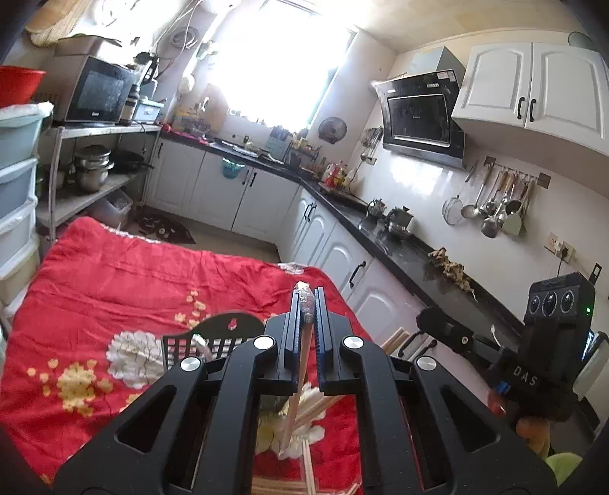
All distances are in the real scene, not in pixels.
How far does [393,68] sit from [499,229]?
2317 millimetres

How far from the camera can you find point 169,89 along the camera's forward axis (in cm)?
146.4

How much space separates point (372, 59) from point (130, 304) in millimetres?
3012

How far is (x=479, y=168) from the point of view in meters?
1.000

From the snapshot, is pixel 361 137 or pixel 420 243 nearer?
pixel 420 243

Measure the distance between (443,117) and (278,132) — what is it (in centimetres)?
159.4

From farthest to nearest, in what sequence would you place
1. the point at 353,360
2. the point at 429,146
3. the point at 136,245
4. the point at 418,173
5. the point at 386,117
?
the point at 386,117 → the point at 418,173 → the point at 429,146 → the point at 136,245 → the point at 353,360

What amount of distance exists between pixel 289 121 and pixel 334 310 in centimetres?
218.8

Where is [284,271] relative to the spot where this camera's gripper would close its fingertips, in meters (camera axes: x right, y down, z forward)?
(-0.060, 0.053, 0.597)

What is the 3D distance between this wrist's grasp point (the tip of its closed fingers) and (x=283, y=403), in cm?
25.7

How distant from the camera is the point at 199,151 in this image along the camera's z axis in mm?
1589

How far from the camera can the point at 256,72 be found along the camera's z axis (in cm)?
192.9

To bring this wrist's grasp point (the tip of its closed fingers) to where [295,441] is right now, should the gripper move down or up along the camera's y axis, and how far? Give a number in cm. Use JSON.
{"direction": "down", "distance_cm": 26.0}

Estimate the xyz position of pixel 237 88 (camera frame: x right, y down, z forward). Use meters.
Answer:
(-0.679, -1.578, 1.952)

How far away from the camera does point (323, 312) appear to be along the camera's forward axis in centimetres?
9.7

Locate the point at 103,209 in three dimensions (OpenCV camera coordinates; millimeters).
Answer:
(-1184, -196, 999)

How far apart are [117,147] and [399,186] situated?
2.269 metres

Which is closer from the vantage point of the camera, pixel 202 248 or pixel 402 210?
pixel 402 210

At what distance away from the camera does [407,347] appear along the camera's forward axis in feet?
1.961

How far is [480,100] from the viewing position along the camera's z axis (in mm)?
719

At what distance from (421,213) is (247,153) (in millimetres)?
1412

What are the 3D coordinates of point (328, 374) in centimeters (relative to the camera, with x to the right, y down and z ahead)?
(0.8, 4.3, 6.8)

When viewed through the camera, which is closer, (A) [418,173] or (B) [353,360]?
(B) [353,360]

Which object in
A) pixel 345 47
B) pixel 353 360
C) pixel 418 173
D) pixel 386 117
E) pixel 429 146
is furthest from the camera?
pixel 345 47

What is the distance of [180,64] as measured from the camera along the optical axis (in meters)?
1.379

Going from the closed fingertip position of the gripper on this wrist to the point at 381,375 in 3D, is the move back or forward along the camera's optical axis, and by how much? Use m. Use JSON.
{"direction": "back", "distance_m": 0.070}

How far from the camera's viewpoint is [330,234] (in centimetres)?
125.1
